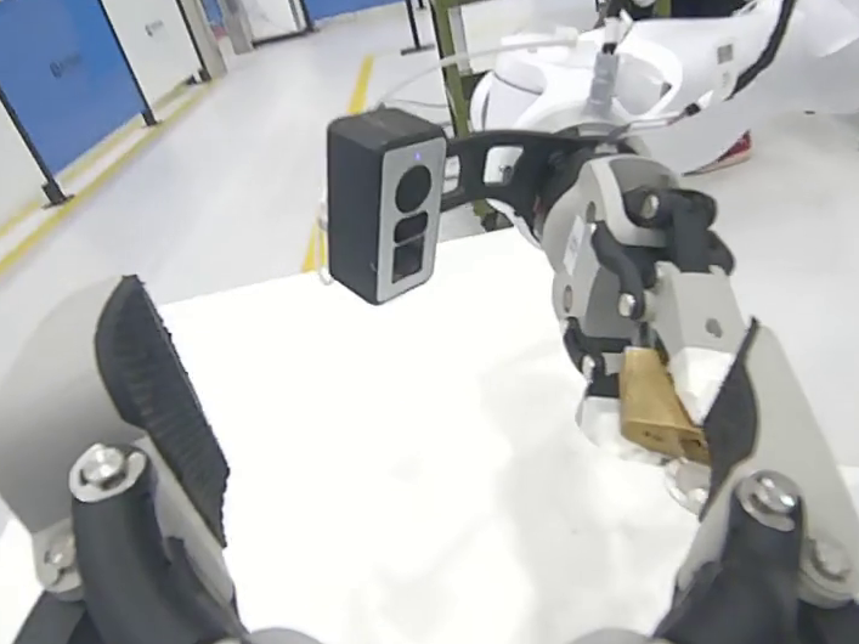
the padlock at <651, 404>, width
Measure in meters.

The breadth of the padlock at <651, 404> is about 0.019 m.

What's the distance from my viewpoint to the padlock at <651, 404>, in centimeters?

The distance from the camera to the padlock at <651, 404> is 16.4 cm.

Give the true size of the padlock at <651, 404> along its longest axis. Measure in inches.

End to end, the padlock at <651, 404> spans about 1.4 in.

